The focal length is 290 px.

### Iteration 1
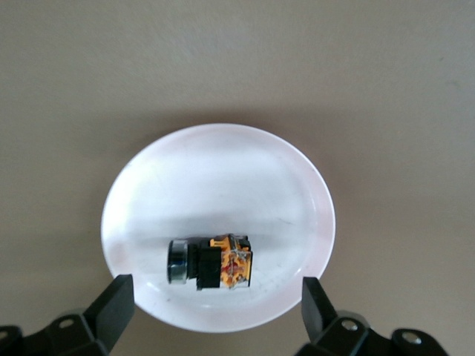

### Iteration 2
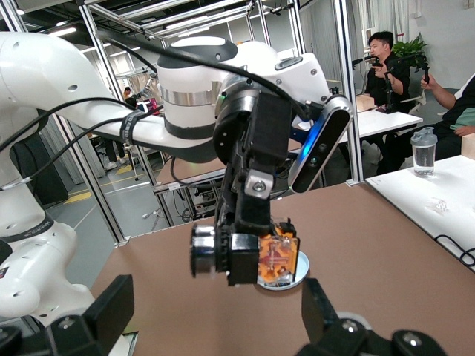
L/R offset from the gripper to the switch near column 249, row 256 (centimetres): 2.1 right
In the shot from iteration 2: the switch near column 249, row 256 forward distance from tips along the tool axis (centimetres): 9.6
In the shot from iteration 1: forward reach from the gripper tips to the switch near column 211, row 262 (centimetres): 6.0
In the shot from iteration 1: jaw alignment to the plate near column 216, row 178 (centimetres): 0.7 left, then 5.2 up
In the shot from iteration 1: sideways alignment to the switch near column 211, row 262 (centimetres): 1.0 left
